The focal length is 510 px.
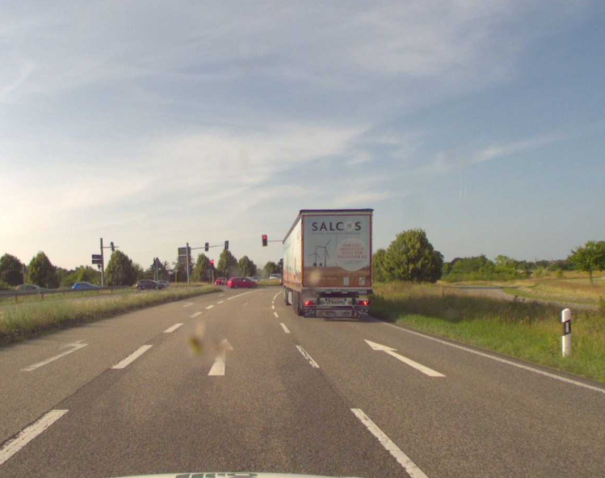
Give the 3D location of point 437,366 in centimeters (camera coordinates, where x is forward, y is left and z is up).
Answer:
(923, -225, -220)

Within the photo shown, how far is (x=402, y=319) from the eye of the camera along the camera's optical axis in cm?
1832

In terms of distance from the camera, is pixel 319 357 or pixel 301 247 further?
pixel 301 247

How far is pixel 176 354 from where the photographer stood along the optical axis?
398 inches

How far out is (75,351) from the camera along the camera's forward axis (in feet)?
33.6

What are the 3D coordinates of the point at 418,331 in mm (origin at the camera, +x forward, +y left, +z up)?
(15397, -3196, -2689)

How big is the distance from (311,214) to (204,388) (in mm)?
12233

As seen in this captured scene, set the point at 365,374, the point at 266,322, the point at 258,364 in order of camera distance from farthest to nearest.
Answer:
the point at 266,322, the point at 258,364, the point at 365,374

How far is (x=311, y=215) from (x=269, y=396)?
12544mm

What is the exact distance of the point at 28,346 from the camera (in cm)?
1082

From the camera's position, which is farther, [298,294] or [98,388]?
[298,294]

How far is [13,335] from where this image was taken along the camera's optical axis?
39.1 ft

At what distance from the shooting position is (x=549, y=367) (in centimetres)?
964

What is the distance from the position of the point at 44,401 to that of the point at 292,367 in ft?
14.1

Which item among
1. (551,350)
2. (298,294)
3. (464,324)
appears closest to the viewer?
(551,350)

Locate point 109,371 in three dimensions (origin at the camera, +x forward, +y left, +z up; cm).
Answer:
(810, 329, -221)

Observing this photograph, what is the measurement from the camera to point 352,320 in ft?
64.3

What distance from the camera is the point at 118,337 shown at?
12909 millimetres

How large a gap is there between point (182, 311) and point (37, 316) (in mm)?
9866

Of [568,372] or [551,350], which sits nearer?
[568,372]

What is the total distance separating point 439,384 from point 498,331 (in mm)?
7790

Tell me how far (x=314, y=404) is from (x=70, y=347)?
7.07 meters

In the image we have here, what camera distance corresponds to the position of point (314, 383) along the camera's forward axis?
7.44 m
